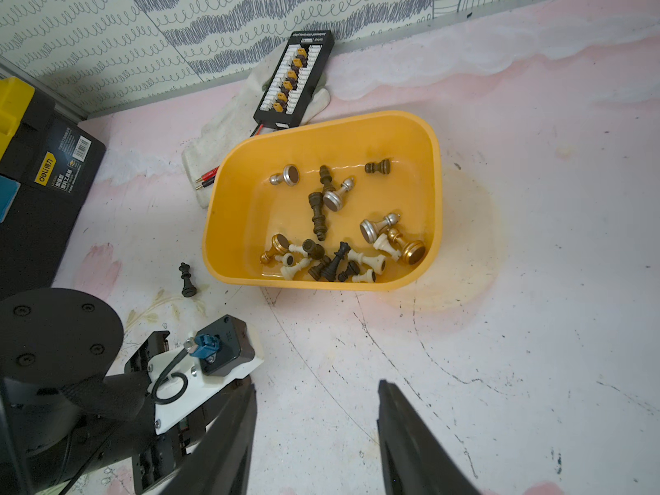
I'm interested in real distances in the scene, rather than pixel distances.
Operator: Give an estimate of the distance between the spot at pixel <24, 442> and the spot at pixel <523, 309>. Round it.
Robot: 35cm
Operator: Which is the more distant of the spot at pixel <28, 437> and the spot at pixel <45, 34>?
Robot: the spot at pixel <45, 34>
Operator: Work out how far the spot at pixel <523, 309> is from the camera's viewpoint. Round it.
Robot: 25cm
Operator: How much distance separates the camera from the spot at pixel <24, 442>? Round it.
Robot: 13cm
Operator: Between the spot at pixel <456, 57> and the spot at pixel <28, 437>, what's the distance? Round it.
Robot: 48cm
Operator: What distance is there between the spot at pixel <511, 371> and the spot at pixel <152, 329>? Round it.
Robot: 42cm
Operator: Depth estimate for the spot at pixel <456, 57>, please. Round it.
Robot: 34cm
